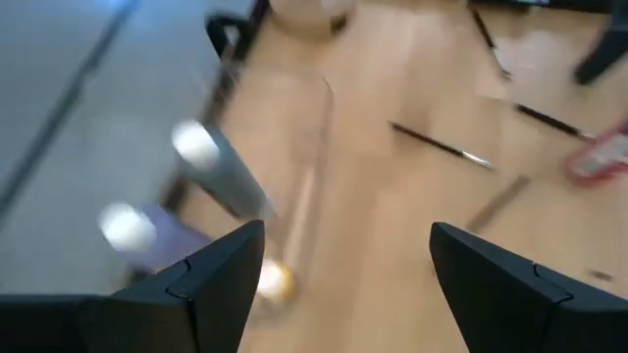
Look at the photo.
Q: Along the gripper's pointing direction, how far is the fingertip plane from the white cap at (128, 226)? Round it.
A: 10 cm
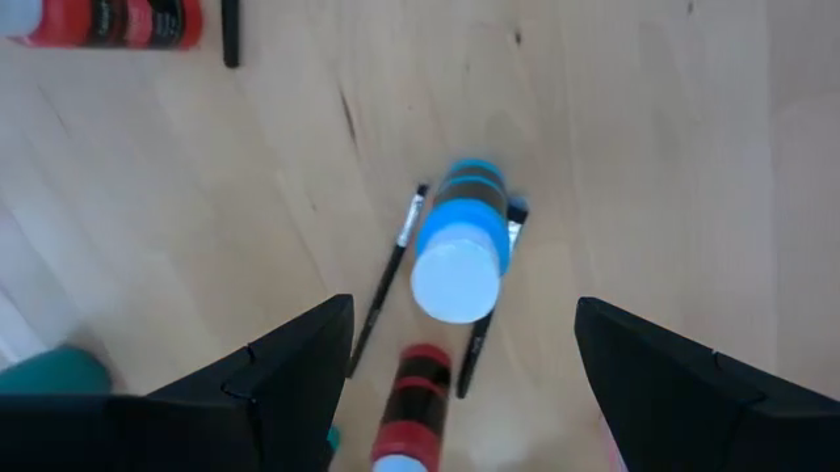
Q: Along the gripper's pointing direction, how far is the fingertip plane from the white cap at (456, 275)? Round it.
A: 2 cm
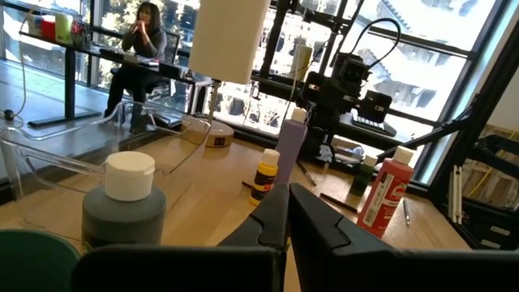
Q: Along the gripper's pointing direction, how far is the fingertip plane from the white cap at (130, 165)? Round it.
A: 6 cm
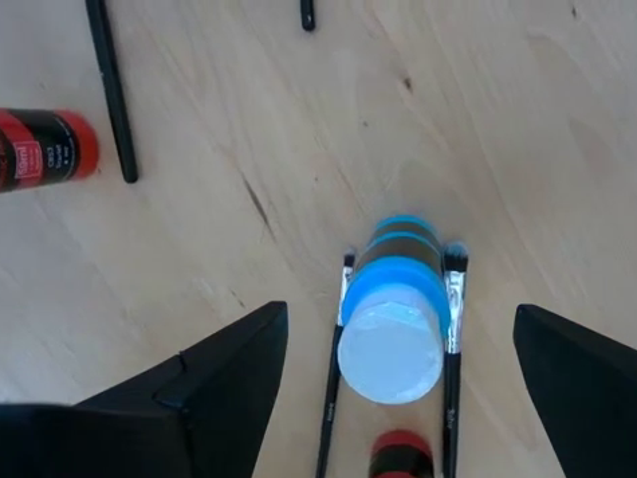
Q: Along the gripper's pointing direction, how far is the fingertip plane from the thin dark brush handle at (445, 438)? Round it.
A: 8 cm
